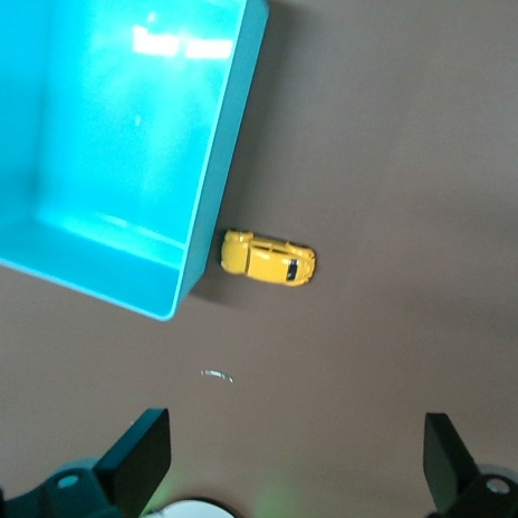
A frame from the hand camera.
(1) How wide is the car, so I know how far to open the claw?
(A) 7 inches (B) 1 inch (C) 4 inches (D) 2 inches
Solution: (D) 2 inches
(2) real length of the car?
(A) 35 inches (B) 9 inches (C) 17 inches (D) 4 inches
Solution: (D) 4 inches
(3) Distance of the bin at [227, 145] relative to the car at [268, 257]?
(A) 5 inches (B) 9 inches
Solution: (A) 5 inches
